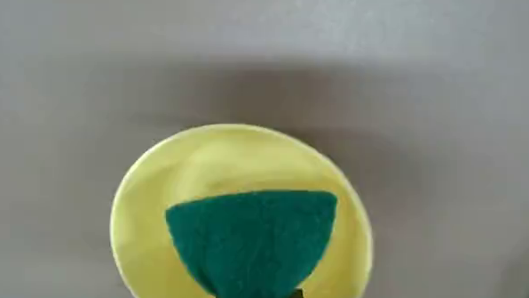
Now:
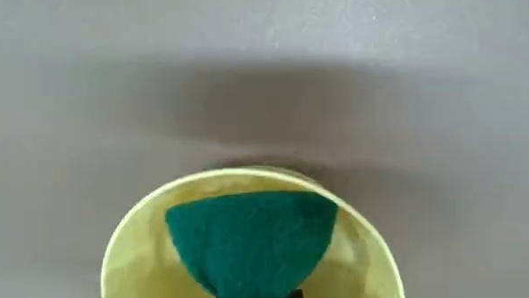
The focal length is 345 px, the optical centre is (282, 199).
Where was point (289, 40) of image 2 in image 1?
[282, 20]
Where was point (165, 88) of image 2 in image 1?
[173, 65]
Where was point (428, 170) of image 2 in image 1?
[405, 135]
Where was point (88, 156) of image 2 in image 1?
[104, 127]
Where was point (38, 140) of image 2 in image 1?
[60, 113]
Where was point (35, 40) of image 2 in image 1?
[58, 23]
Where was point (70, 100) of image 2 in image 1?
[88, 76]
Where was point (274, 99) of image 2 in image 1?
[269, 73]
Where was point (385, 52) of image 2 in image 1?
[365, 30]
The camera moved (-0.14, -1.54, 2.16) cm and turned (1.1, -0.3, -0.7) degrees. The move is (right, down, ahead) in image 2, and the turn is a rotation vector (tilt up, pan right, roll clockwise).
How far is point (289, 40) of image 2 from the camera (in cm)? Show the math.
In image 1: (282, 20)
Lens distortion: small
With the camera's turn undone = (282, 20) rotated by (-1.1, 0.3, 0.7) degrees = (286, 28)
Parallax in y = 28 - 40 = -12 px
Pixels from centre = 28 - 199 = -171 px
Depth = (focal length * move down - pixels from centre * move ahead) / parallax = (345 * (-1.54) - (-171) * 2.16) / (-12) = (-531.3 - (-369.36)) / (-12) = -161.94 / (-12) = 13.5 cm
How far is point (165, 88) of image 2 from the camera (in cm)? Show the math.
In image 1: (173, 65)
Lens distortion: small
With the camera's turn undone = (173, 65) rotated by (-1.1, 0.3, 0.7) degrees = (177, 71)
Parallax in y = 71 - 88 = -17 px
Pixels from centre = 71 - 199 = -128 px
Depth = (focal length * move down - pixels from centre * move ahead) / parallax = (345 * (-1.54) - (-128) * 2.16) / (-17) = (-531.3 - (-276.48)) / (-17) = -254.82 / (-17) = 15.0 cm
